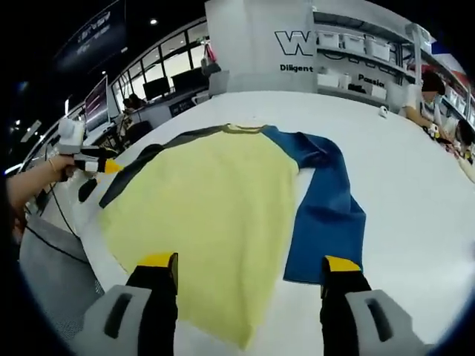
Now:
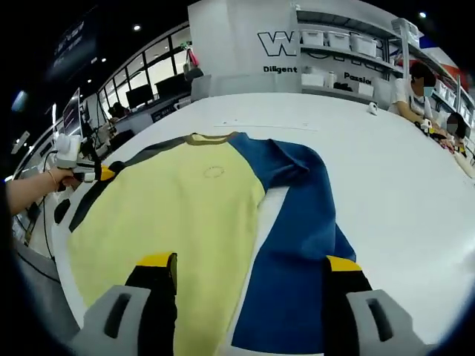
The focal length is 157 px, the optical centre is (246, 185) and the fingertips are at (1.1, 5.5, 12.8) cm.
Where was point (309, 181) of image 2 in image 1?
[330, 164]
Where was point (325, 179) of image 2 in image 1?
[342, 163]
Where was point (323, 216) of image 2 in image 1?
[342, 187]
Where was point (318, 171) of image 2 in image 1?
[336, 158]
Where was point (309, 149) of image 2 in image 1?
[330, 141]
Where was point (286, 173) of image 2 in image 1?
[313, 157]
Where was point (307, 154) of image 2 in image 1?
[328, 145]
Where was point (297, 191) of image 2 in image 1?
[322, 171]
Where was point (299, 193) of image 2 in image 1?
[323, 172]
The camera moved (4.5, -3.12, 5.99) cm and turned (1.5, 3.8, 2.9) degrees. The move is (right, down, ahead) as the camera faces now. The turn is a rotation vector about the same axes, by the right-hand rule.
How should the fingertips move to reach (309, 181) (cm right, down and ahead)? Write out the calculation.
Match in image 1: (330, 164)
Lens distortion: too large to triangulate
Depth: about 18.5 cm
Right of the camera: about 7.8 cm
Down from the camera: about -0.6 cm
Offset = (right, down, depth) - fingertips = (7.8, -0.6, 18.5) - (1.1, 5.5, 12.8) = (6.7, -6.1, 5.7) cm
Would closing now pinch that exact spot? no
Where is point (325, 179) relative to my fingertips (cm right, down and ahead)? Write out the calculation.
Match in image 1: (342, 163)
Lens distortion: too large to triangulate
Depth: about 17.6 cm
Right of the camera: about 9.7 cm
Down from the camera: about -0.8 cm
Offset = (right, down, depth) - fingertips = (9.7, -0.8, 17.6) - (1.1, 5.5, 12.8) = (8.6, -6.3, 4.8) cm
Would closing now pinch that exact spot? no
